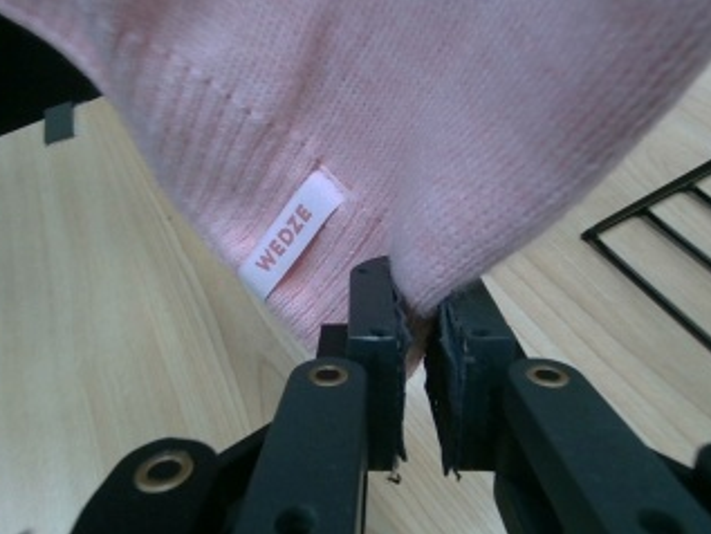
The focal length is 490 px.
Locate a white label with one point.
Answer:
[294, 234]

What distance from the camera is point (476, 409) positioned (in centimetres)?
7.5

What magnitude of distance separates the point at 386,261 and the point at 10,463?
19.8 centimetres

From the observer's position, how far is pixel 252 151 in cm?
13.9

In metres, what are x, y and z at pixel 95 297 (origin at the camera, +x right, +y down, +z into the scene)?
(-0.135, 0.016, 0.256)

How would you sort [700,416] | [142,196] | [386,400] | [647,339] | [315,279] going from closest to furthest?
[386,400]
[315,279]
[700,416]
[647,339]
[142,196]

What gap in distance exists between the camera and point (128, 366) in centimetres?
22.7

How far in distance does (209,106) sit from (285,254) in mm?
46

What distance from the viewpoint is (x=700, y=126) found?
0.268 metres

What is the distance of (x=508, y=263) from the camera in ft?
0.759

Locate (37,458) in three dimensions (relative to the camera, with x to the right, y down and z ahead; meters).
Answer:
(-0.133, 0.080, 0.206)

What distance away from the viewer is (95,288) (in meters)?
0.260

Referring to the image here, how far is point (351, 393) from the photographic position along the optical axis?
6.6 cm

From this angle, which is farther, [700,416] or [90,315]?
[90,315]

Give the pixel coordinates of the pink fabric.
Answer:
[400,122]

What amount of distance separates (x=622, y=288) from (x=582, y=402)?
0.178m

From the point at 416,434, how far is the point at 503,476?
0.399 feet

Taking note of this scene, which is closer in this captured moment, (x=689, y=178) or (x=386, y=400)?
(x=386, y=400)

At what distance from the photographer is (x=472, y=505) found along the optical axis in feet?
0.561
